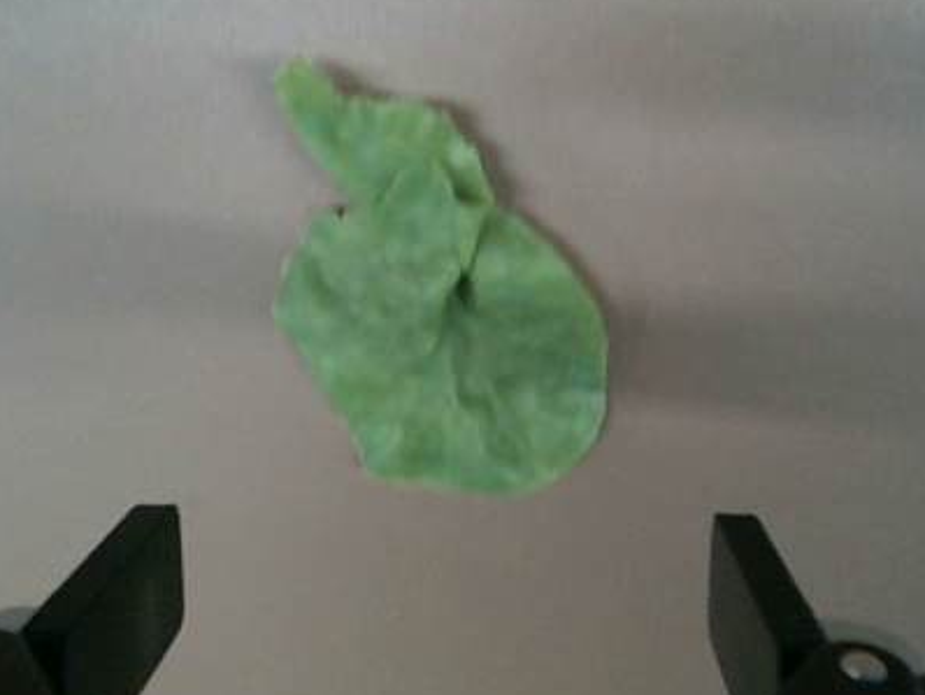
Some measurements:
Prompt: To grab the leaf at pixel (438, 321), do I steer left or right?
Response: Left, that's it.

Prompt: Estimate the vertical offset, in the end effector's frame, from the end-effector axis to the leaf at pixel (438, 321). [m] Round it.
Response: Just 0.02 m up.

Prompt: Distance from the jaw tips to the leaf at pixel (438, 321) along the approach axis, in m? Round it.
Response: 0.12 m.

